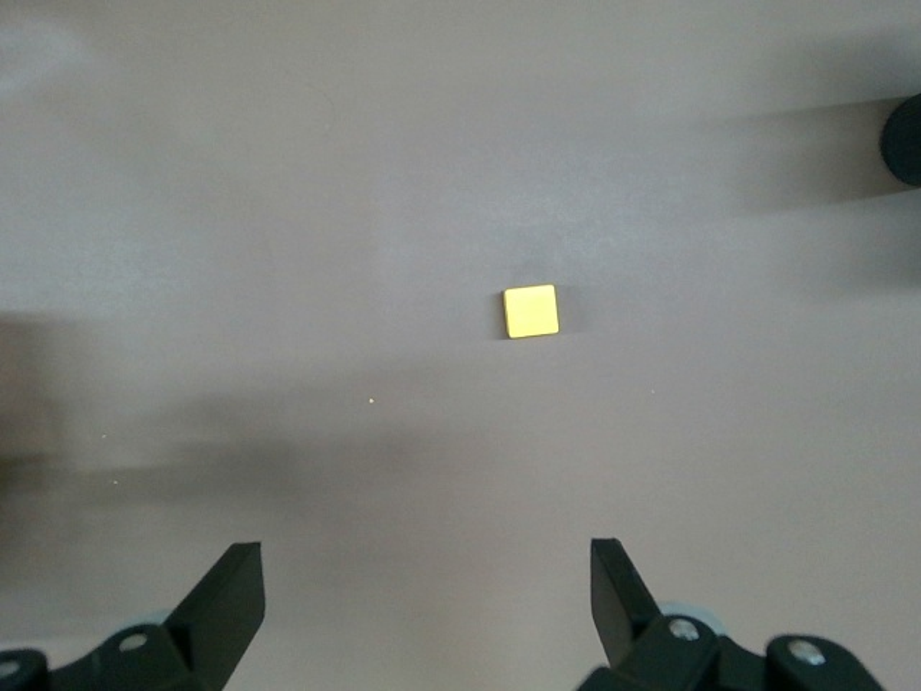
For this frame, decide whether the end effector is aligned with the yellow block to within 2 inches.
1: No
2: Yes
1
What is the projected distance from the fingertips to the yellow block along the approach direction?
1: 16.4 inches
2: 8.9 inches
1
